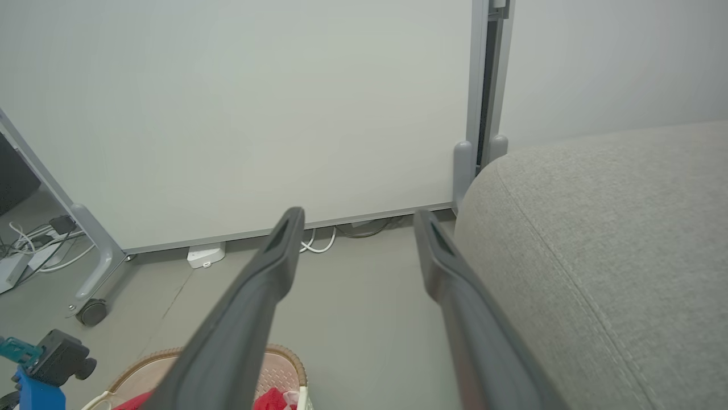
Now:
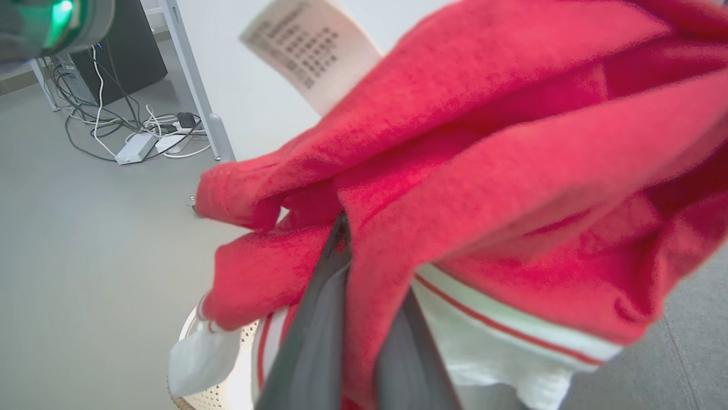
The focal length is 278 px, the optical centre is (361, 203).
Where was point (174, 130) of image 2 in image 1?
[49, 240]
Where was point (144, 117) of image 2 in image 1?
[12, 237]
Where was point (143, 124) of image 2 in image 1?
[13, 245]
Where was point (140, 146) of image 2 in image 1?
[9, 271]
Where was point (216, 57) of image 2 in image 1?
[56, 142]
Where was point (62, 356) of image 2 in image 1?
out of view
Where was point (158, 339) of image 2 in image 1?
out of view
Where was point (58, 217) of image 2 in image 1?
out of view
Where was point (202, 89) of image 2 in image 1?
[52, 181]
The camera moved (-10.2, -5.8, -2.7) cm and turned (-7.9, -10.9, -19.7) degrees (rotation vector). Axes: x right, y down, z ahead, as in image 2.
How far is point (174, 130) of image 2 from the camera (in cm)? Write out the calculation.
Same point in image 1: (49, 240)
Lens distortion: too large to triangulate
Depth ≈ 117.7 cm
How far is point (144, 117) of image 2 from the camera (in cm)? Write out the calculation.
Same point in image 1: (12, 237)
Lens distortion: too large to triangulate
Depth ≈ 130.3 cm
